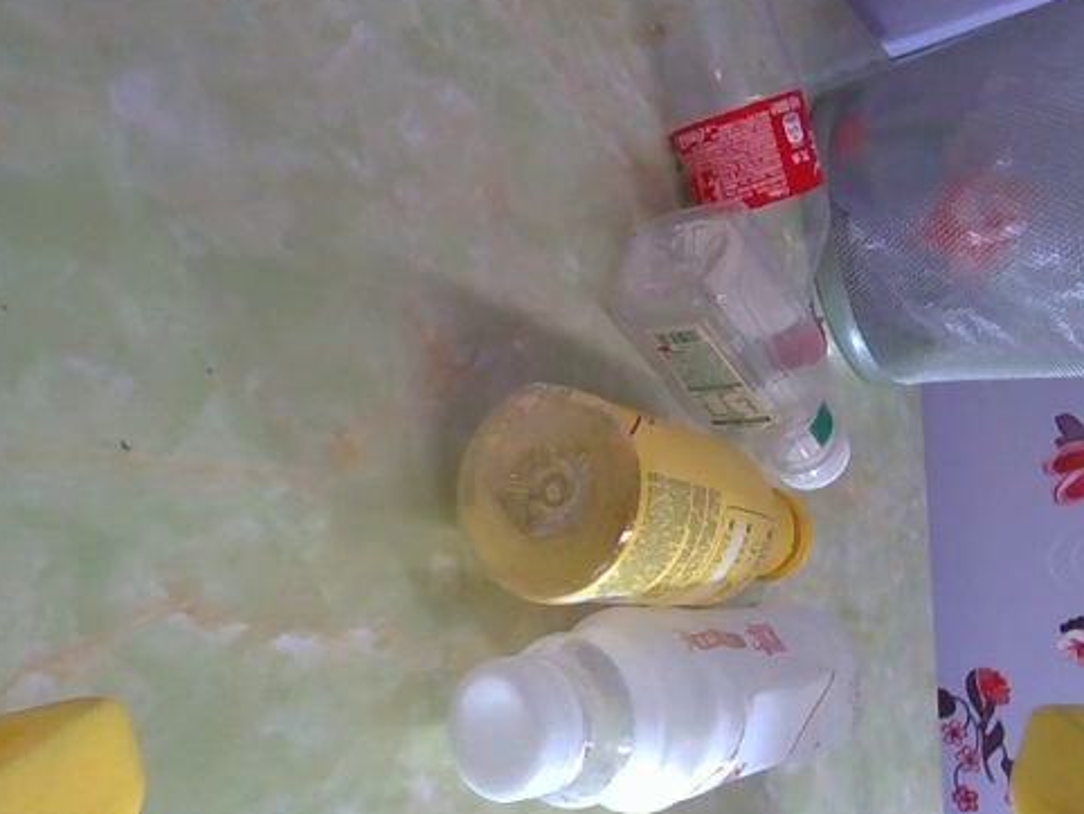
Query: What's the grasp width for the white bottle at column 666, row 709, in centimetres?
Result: 6.3 cm
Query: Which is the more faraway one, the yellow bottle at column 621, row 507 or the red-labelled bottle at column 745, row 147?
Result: The red-labelled bottle
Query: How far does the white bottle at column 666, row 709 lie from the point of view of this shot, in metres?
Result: 0.274 m
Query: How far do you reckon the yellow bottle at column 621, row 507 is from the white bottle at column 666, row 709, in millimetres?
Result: 74 mm
